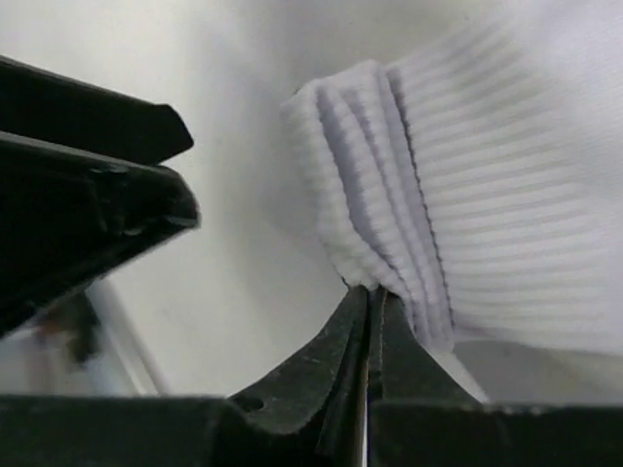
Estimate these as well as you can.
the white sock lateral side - right
